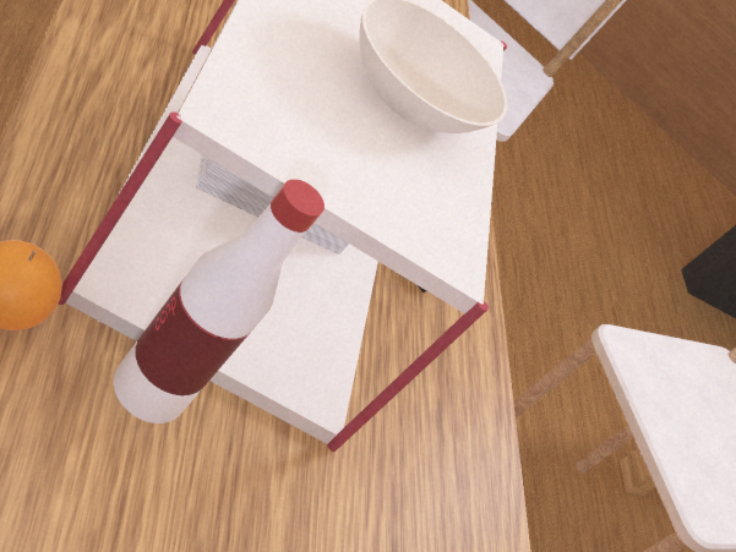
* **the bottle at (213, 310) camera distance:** 68.7 centimeters.
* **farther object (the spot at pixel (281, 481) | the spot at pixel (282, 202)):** The spot at pixel (281, 481).
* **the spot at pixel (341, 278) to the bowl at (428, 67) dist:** 21.6 centimeters.
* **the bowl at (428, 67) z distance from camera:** 89.2 centimeters.
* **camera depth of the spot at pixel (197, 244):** 89.6 centimeters.
